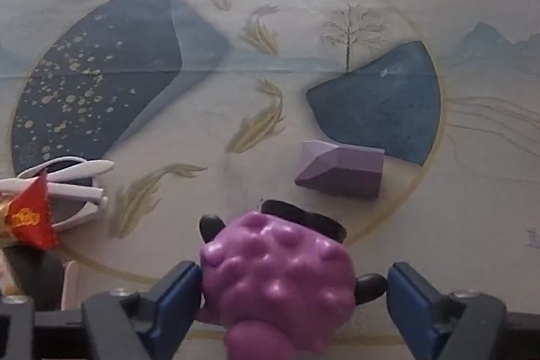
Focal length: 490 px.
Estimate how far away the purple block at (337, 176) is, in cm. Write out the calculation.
Real size: about 2.2 cm
Endpoints: (335, 194), (343, 144)
Apparent size = sqrt((343 - 335)^2 + (194 - 144)^2) = 51 px
Depth = focal length * real size / apparent size = 490 * 2.2 / 51 = 21.1 cm
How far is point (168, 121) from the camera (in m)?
0.242
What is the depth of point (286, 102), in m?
0.248
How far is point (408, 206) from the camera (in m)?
0.209
